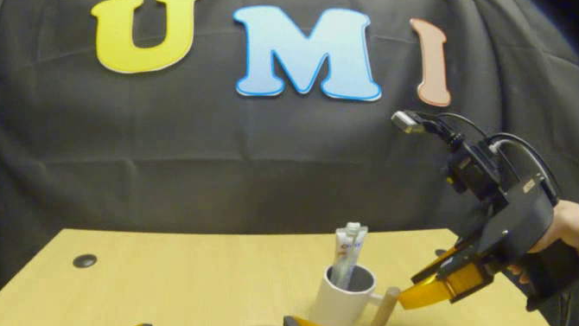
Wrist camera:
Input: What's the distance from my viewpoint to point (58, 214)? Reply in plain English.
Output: Somewhere near 57.5 centimetres.
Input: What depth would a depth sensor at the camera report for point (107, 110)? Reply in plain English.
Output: 60.0 centimetres from the camera.
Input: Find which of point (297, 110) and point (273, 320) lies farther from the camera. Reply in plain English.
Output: Farther: point (297, 110)
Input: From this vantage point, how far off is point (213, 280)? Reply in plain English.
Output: Roughly 45.6 centimetres.
